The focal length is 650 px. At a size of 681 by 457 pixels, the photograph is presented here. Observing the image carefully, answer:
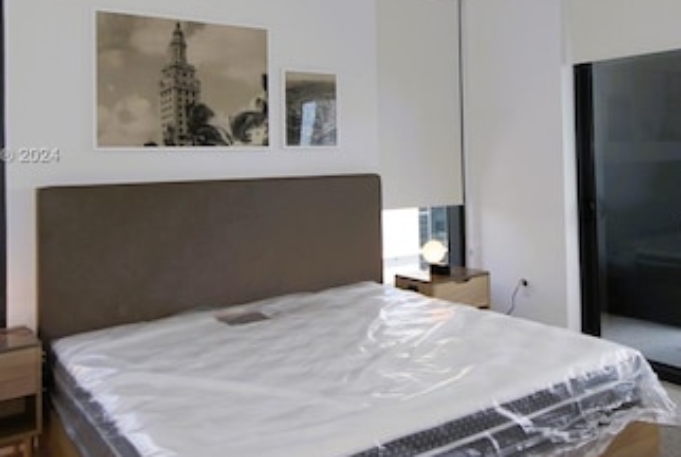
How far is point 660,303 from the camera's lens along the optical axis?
13.2 feet

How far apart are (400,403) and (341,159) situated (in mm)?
2418

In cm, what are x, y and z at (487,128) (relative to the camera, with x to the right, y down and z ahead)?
(113, -77, 478)

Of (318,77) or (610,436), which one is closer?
(610,436)

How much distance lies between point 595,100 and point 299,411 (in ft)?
10.00

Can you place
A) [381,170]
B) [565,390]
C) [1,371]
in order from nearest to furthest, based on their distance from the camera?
[565,390]
[1,371]
[381,170]

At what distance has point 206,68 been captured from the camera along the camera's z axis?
3.93 metres

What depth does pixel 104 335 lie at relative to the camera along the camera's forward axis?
3.43m

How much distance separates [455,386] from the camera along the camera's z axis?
2368mm

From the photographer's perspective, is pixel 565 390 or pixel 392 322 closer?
pixel 565 390

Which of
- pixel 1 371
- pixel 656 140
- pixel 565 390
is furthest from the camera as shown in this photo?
pixel 656 140

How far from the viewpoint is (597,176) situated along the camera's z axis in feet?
13.9

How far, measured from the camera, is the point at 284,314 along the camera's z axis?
12.0ft

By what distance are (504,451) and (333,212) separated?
7.33 ft

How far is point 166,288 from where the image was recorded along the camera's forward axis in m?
3.79

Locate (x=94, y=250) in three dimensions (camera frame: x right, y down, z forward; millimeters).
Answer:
(-1212, 91, 3626)

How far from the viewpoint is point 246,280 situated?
398cm

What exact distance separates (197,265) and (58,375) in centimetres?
86

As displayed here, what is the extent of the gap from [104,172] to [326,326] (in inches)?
59.6

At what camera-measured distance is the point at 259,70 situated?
4.09 m

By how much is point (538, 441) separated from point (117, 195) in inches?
97.7

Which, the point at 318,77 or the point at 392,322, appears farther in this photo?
the point at 318,77

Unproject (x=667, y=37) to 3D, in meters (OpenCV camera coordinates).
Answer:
(1.90, -1.11, 3.41)
